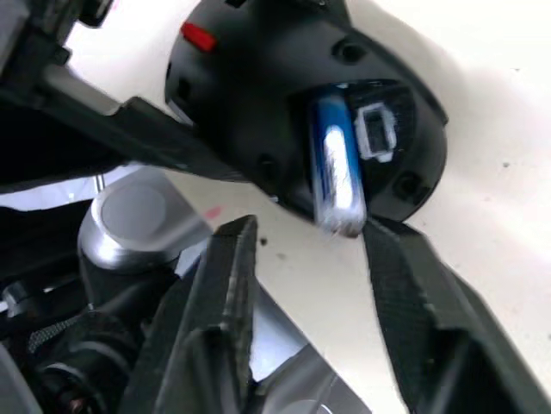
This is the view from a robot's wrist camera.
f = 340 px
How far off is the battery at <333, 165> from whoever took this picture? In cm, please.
about 9.6 cm

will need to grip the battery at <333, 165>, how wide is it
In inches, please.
about 0.6 in

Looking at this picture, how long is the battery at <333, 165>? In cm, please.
about 4.3 cm

